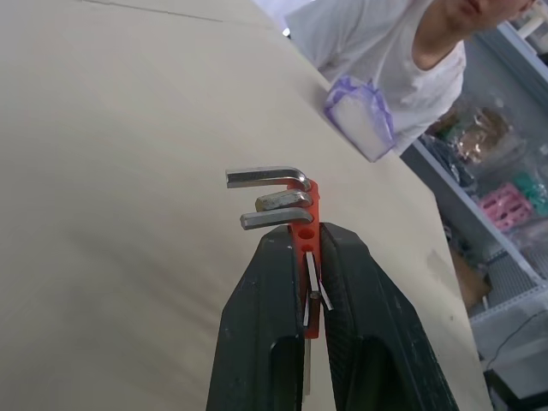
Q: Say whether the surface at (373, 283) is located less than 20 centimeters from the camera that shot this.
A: yes
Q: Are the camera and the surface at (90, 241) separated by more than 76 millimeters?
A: yes
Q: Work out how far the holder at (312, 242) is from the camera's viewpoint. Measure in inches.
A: approximately 3.5 inches
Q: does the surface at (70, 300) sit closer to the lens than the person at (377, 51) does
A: yes
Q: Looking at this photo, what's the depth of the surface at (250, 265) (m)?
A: approximately 0.075 meters
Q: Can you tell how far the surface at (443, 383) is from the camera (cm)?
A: approximately 5.6 centimeters
